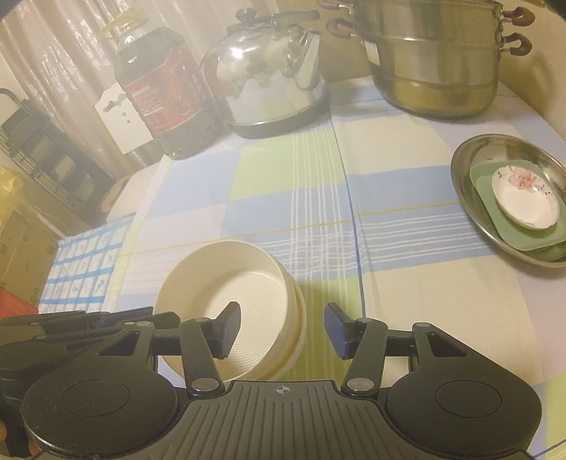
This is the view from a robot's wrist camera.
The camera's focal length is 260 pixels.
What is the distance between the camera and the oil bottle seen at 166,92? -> Roughly 394 millimeters.
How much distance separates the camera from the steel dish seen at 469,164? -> Somewhere near 257 millimeters.
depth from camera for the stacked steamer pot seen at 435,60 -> The camera is 269 millimeters from the stacked steamer pot seen at 435,60.
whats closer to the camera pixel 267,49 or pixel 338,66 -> Pixel 267,49 sits closer.
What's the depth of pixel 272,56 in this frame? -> Depth: 357 millimeters.
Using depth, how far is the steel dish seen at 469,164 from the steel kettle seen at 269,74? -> Close to 336 millimeters.
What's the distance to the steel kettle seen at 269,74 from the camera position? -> Roughly 378 millimeters from the viewpoint.
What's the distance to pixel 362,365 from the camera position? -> Depth: 66 millimeters.
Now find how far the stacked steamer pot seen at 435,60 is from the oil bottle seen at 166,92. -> ~455 millimeters
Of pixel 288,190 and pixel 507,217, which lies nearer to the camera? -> Pixel 507,217, it seems.
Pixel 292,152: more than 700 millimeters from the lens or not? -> nope
